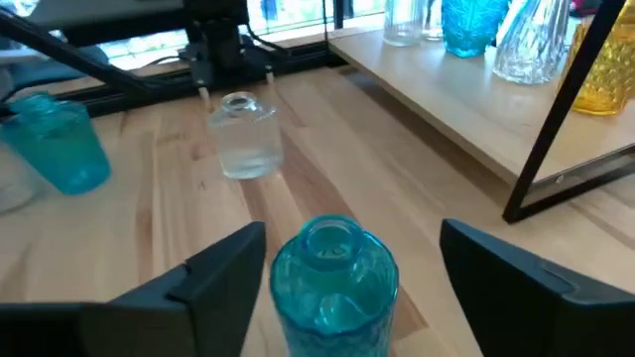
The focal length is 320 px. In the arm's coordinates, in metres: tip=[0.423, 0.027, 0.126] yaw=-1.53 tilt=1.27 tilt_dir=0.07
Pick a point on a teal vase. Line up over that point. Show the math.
Teal vase: at (332, 283)
Going straight down, the gripper lands at: (357, 302)
Offset right in the picture ≈ -0.011 m
Offset up in the picture ≈ 0.006 m
Picture right, in the arm's axes = (cos(yaw), sin(yaw)) = (cos(-1.53), sin(-1.53)) = (0.041, -0.999)
Picture up, in the arm's axes = (-sin(yaw), cos(yaw)) = (0.999, 0.041)
Move = offset right × picture right + offset up × picture up = -0.011 × (0.041, -0.999) + 0.006 × (0.999, 0.041) = (0.006, 0.011) m
Target = tip + move = (0.423, 0.027) + (0.006, 0.011) = (0.429, 0.038) m
Length of the move = √(0.006² + 0.011²) = 0.013 m
Lined up already (within 0.02 m)? 0.013 < 0.02, so yes
